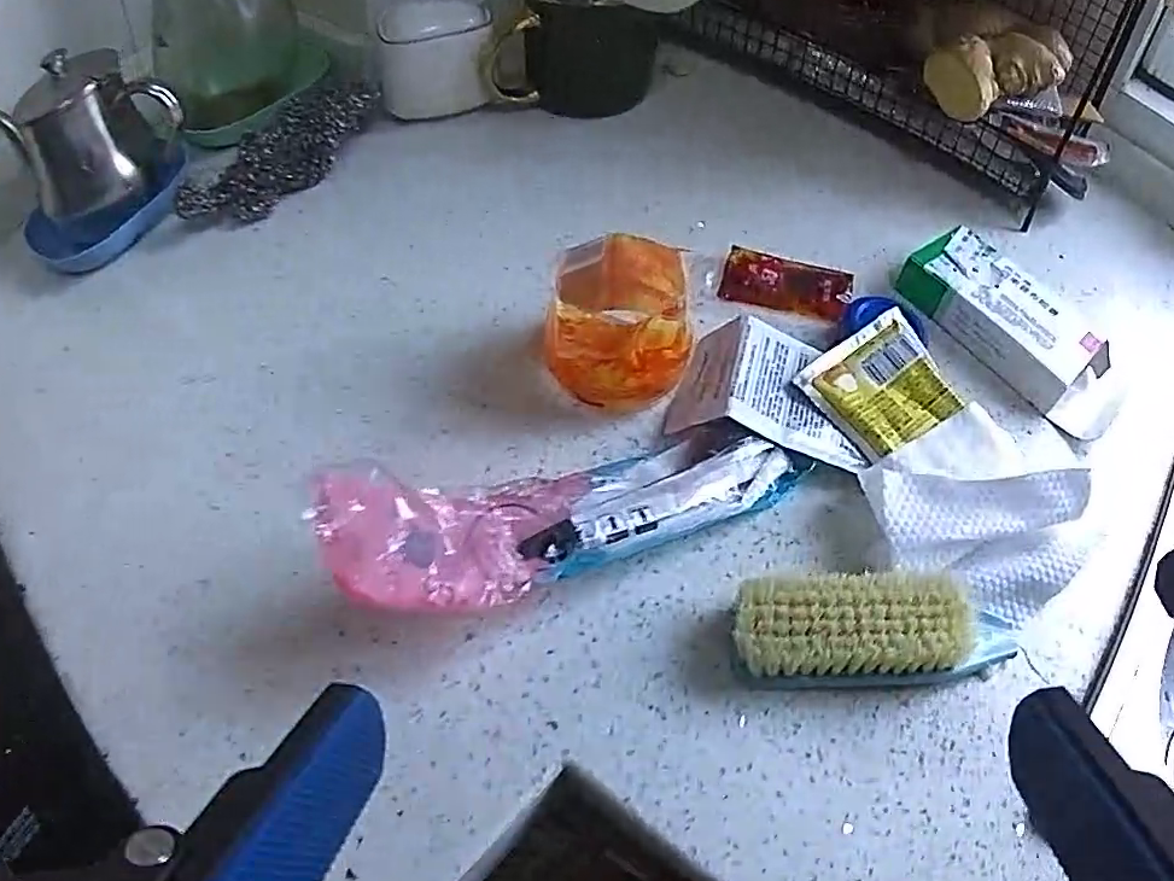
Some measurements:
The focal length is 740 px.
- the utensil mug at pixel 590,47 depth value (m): 0.398
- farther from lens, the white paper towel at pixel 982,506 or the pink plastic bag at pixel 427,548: white paper towel
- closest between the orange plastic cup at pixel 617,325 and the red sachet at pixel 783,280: orange plastic cup
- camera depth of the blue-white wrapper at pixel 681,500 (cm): 27.5
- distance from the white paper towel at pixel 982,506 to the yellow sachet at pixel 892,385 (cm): 7.0
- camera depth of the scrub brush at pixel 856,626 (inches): 9.8
